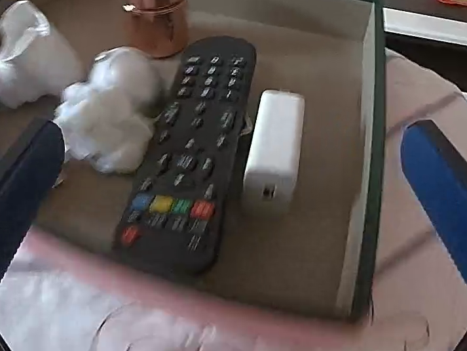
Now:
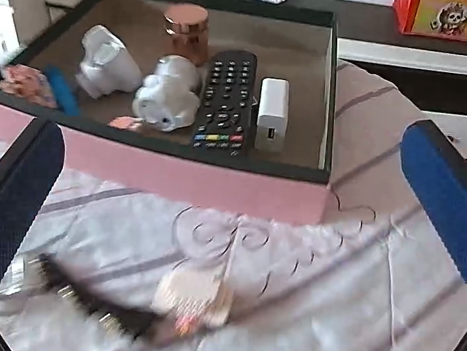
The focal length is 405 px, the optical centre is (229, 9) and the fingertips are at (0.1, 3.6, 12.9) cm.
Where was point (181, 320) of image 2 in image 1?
out of view
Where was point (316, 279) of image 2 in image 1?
out of view
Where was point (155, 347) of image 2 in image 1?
out of view
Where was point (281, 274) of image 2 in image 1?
out of view
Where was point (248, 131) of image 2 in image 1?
[227, 191]
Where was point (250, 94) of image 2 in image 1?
[238, 118]
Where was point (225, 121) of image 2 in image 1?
[188, 172]
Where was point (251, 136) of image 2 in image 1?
[232, 197]
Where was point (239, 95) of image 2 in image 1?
[218, 122]
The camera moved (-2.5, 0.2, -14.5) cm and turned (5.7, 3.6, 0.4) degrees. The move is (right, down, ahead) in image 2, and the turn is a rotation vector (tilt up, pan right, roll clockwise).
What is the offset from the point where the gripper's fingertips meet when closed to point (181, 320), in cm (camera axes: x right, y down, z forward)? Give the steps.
In image 1: out of view, so can't triangulate
Depth ~ 17.8 cm
Right of the camera ~ -2.7 cm
Down from the camera ~ 17.6 cm
Offset = (right, down, depth) - fingertips = (-2.7, 17.6, 17.8) - (0.1, 3.6, 12.9) = (-2.8, 14.0, 4.9) cm
If I closed now, would that point be between the fingertips? no
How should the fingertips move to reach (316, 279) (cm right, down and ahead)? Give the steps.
In image 1: out of view, so can't triangulate
Depth ~ 21.1 cm
Right of the camera ~ 5.5 cm
Down from the camera ~ 17.1 cm
Offset = (right, down, depth) - fingertips = (5.5, 17.1, 21.1) - (0.1, 3.6, 12.9) = (5.4, 13.5, 8.2) cm
If I closed now, would that point be between the fingertips? no
